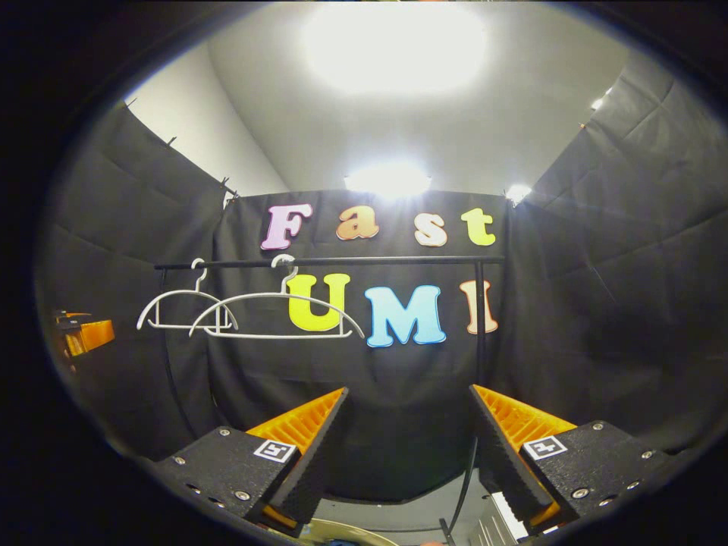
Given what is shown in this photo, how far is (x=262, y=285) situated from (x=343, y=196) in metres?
0.714

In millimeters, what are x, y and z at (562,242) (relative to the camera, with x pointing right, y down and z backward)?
(731, -140, -682)

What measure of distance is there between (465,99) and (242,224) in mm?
2112

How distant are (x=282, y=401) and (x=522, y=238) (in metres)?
1.435

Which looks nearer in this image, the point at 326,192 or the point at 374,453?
the point at 374,453

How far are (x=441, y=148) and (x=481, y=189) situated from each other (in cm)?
98.0

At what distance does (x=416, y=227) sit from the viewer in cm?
121.5

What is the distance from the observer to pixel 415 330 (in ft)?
3.297

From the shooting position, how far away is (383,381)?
36.64 inches

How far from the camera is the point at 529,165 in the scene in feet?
6.837

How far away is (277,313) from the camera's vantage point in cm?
101.9

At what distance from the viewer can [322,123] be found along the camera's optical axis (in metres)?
2.043

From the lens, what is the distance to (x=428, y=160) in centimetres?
243.9

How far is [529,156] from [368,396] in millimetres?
2931

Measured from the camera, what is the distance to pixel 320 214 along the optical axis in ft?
4.273

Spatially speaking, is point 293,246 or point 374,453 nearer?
point 374,453

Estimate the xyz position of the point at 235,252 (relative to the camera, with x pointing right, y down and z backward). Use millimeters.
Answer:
(-738, -130, -1247)

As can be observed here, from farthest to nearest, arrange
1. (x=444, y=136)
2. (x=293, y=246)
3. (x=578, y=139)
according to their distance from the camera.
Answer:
(x=444, y=136) → (x=293, y=246) → (x=578, y=139)

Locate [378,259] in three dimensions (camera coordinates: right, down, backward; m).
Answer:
(0.027, -0.029, -0.475)

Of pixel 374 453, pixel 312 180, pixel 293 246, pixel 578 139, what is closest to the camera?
pixel 578 139

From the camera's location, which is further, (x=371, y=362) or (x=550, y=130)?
(x=550, y=130)

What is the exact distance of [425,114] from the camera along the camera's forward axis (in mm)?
1786

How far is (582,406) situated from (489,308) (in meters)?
0.679
